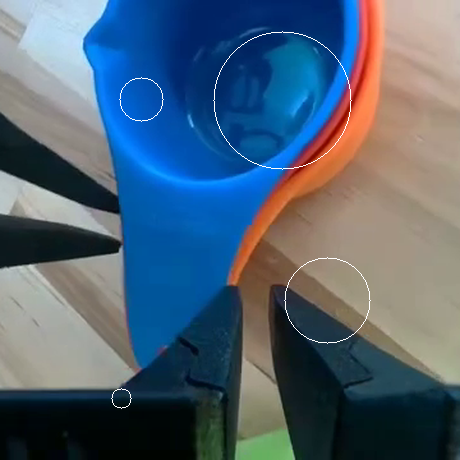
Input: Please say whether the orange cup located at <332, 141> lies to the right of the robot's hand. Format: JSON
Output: {"answer": true}
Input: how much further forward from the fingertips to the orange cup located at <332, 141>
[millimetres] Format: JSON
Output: {"answer_mm": 8}
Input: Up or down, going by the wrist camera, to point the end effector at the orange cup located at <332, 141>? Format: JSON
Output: {"answer": "up"}
